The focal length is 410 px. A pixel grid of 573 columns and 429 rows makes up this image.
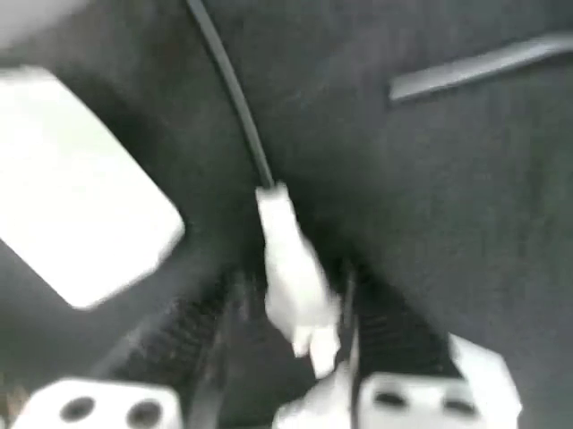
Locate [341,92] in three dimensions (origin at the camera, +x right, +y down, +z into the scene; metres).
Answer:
(0.013, -0.025, 0.086)

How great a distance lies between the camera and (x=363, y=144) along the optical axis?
0.307ft

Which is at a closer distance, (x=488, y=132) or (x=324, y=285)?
(x=488, y=132)

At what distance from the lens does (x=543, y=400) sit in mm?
154

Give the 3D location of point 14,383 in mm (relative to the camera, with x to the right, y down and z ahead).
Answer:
(-101, 67, 154)

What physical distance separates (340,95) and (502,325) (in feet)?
0.308

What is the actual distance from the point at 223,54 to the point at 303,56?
0.63 inches

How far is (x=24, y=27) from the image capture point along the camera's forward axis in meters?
0.079

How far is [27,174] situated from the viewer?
86 mm

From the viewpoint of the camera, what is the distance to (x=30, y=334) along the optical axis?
136mm

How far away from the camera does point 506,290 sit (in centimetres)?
12.0

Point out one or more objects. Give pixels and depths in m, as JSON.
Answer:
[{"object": "white block", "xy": [81, 191], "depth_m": 0.090}, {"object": "white plug", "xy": [285, 255], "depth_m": 0.106}]

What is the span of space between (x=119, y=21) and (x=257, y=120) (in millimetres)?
33

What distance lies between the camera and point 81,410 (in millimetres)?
75

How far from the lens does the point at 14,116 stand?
8.3 centimetres

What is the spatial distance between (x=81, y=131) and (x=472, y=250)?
10.2 cm
